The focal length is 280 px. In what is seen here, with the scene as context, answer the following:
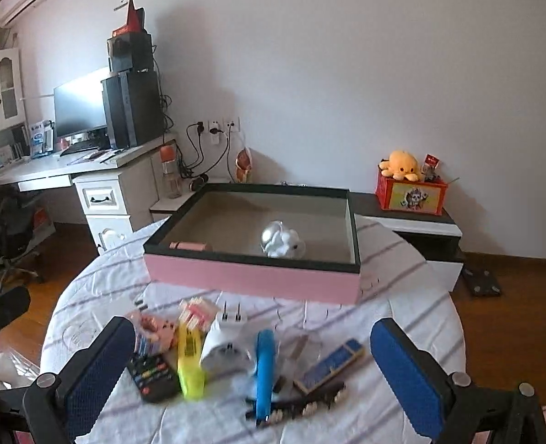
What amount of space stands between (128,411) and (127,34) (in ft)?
4.675

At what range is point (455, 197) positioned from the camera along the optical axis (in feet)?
4.462

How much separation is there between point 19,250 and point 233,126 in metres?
1.540

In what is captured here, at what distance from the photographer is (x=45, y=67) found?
133.1 cm

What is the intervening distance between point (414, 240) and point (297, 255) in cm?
97.6

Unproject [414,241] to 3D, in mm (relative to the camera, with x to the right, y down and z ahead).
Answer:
(637, 79, 1155)

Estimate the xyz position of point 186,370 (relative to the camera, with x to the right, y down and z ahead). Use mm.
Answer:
(-79, 137, 227)

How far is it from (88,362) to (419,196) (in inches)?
53.62

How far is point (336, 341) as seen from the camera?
0.273 metres

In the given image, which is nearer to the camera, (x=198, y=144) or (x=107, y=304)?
(x=107, y=304)

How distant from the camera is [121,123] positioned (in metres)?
1.125

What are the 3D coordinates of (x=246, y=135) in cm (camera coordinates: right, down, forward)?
(-13.2, -44.9, 141.3)

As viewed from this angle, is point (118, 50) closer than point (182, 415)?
No

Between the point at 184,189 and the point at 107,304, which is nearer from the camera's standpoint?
the point at 107,304

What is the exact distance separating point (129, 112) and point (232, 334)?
121.7 centimetres

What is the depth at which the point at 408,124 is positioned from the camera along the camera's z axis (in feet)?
4.106

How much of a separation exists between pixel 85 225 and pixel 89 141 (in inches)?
34.12

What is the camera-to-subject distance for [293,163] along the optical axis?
1448 millimetres

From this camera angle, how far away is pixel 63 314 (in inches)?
11.42

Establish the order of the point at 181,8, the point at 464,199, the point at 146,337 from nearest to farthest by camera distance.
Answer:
1. the point at 146,337
2. the point at 181,8
3. the point at 464,199

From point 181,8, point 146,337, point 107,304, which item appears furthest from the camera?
point 181,8

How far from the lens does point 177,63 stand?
4.171 feet

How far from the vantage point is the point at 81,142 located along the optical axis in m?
1.462
